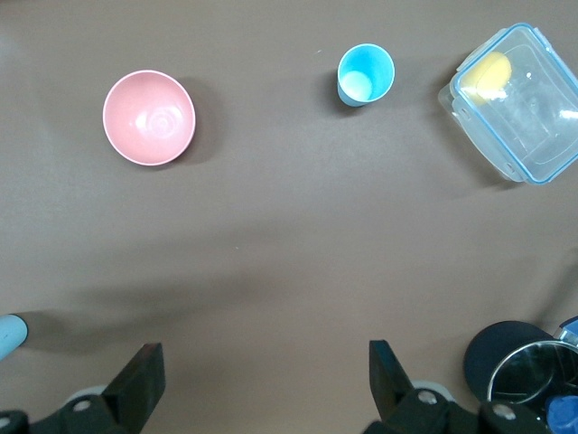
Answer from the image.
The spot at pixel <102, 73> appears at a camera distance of 54.8 cm.
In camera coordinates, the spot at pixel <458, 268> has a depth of 57.7 cm.
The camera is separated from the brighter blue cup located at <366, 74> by 53.7 cm.
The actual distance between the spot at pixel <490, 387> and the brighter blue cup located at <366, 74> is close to 50.2 cm.
